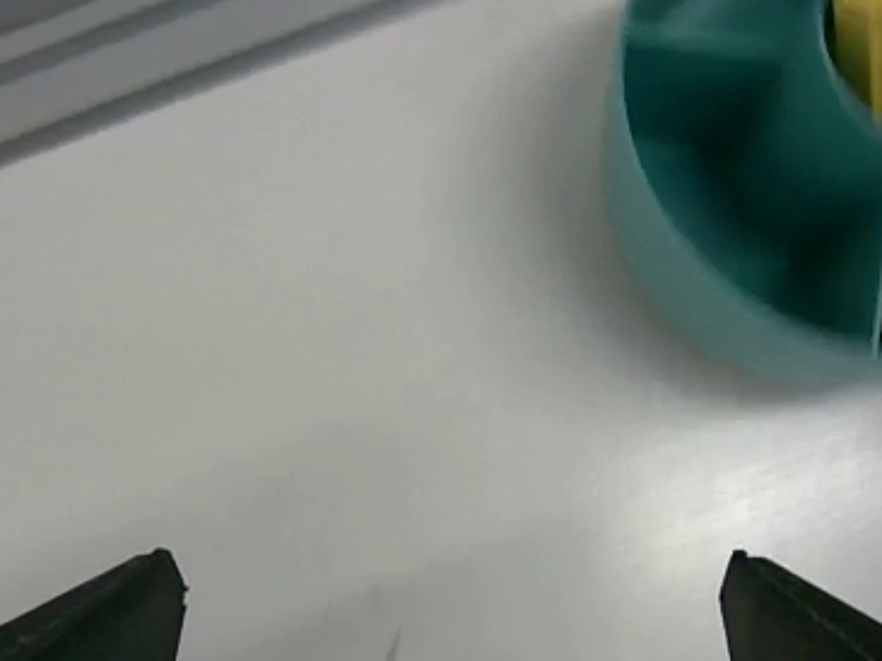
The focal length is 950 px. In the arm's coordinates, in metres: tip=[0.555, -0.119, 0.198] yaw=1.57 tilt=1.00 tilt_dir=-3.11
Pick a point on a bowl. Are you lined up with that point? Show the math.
Bowl: at (724, 242)
Where the gripper would land if lowered straight down: (499, 581)
Offset right in the image: about 0.075 m
Offset up in the image: about 0.108 m
Image right, in the arm's axes = (cos(yaw), sin(yaw)) = (cos(1.57), sin(1.57)) = (0.001, 1.000)
Image up, in the arm's axes = (-sin(yaw), cos(yaw)) = (-1.000, 0.001)
Move = offset right * image right + offset up * image up = 0.075 * (0.001, 1.000) + 0.108 * (-1.000, 0.001) = (-0.108, 0.075) m
Target = tip + move = (0.555, -0.119) + (-0.108, 0.075) = (0.447, -0.044) m
Distance to move = sqrt((-0.108)^2 + 0.075^2) = 0.131 m
Lined up (within 0.02 m)? 0.131 >= 0.02, so no
